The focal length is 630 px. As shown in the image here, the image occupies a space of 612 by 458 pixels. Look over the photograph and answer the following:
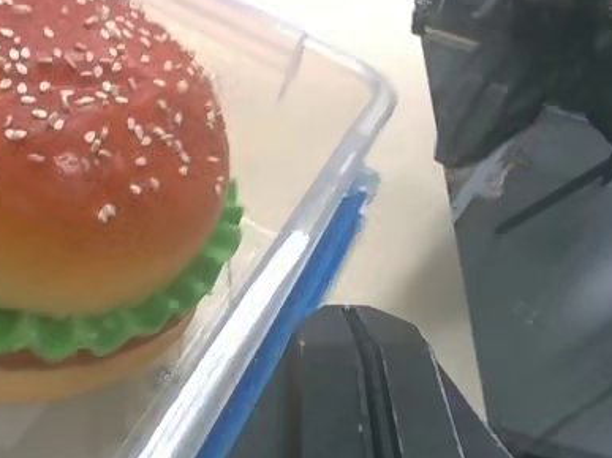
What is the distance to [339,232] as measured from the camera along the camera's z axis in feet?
0.670

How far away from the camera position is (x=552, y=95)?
0.257 m

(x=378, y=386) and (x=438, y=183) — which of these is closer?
(x=378, y=386)

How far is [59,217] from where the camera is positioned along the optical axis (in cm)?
13.3

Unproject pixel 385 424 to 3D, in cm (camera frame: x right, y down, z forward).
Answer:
(0.8, 2.0, 6.4)

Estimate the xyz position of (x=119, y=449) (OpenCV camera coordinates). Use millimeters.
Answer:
(-52, 62, 169)

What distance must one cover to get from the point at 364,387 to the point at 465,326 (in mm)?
199

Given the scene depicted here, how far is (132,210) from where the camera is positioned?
14.3 cm

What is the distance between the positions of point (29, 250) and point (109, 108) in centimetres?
3.8

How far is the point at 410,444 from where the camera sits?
0.062 metres

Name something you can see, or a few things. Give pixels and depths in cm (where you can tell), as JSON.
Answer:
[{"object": "food container", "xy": [291, 111]}, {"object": "bench", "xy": [432, 236], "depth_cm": 27.9}, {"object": "blue clip", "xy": [260, 379]}]

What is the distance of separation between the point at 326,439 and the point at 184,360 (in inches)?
5.61

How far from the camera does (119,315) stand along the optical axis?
15.3 cm

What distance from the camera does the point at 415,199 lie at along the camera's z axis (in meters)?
0.289

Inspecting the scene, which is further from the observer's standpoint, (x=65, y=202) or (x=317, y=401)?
(x=65, y=202)

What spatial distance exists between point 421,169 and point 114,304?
18.8cm

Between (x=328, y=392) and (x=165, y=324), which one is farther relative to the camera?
(x=165, y=324)

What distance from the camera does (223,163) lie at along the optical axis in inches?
6.86
